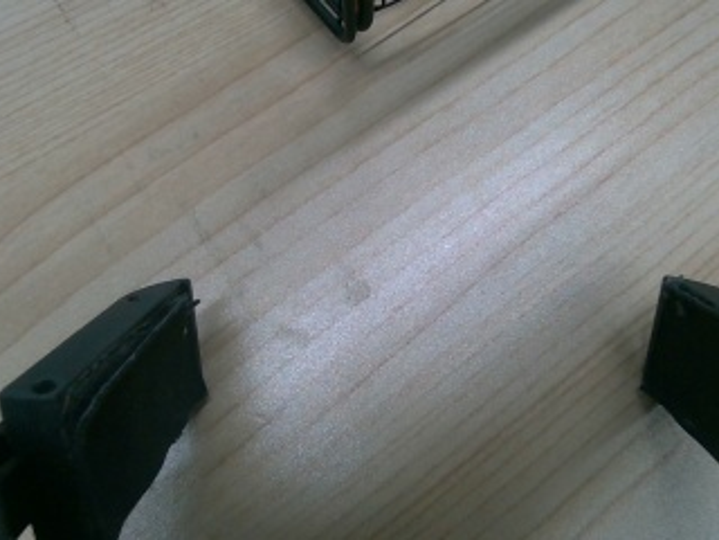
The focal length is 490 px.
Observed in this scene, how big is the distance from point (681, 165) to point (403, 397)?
3.30 inches

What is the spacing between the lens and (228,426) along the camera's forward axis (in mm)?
99

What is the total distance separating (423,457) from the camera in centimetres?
9.6

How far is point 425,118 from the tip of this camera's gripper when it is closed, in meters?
0.044

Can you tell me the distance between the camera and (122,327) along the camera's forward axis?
7.0 cm

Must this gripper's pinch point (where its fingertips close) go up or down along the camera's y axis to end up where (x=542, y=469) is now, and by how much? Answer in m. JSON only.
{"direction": "down", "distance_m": 0.032}

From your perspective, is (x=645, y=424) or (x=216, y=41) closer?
(x=645, y=424)

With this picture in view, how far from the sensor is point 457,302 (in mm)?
104

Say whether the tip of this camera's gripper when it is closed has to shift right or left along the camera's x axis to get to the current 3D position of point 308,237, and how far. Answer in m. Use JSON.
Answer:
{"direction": "left", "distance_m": 0.023}

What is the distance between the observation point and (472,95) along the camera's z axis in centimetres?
11.8

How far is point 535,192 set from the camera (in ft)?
0.363

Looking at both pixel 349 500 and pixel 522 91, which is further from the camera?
pixel 522 91

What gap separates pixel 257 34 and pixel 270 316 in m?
0.074

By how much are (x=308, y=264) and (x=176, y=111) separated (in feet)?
0.170

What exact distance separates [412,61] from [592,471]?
0.101 meters

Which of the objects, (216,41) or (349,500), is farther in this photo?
(216,41)

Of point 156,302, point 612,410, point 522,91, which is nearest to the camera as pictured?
point 156,302

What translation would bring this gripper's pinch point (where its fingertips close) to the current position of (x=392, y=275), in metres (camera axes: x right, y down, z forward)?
(-0.005, -0.006, -0.007)

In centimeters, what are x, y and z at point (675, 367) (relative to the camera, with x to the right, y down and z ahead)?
(5.3, 1.6, 8.0)

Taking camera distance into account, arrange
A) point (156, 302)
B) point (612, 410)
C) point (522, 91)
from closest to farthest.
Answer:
point (156, 302)
point (612, 410)
point (522, 91)

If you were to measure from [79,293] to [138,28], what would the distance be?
71 mm

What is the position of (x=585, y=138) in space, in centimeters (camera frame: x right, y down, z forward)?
(5.3, -3.1, 11.4)

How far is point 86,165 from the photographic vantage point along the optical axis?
0.116m

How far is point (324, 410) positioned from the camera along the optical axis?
3.91 inches

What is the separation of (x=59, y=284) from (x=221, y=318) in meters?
0.038

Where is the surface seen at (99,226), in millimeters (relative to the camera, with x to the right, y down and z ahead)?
(-59, -10, 112)

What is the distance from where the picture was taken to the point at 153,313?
75 mm
